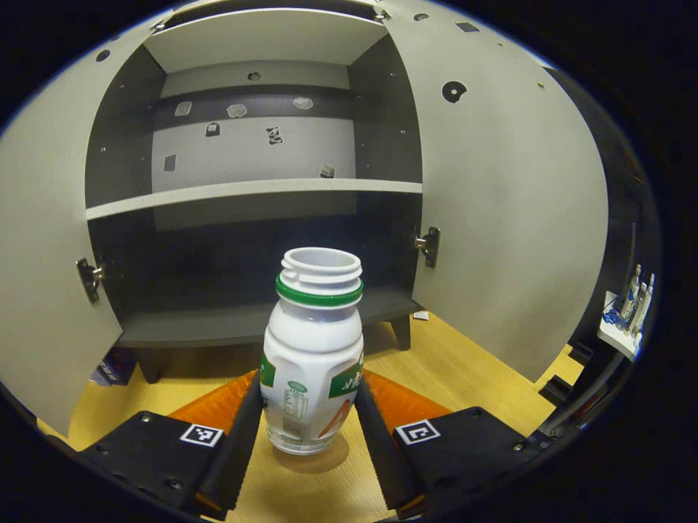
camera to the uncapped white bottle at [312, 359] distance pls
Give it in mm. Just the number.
90

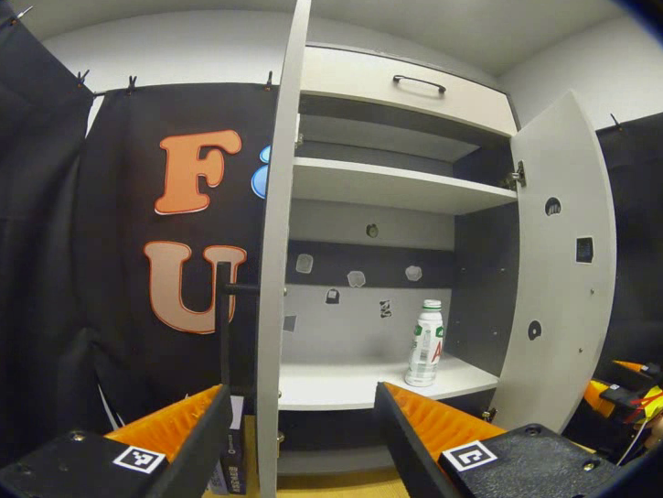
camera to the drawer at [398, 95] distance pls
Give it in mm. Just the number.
466

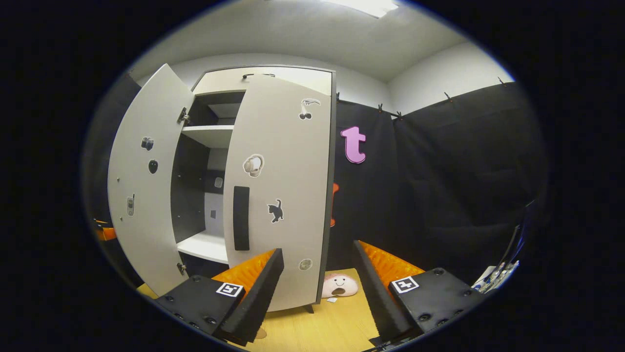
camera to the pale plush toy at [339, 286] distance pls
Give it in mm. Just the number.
592

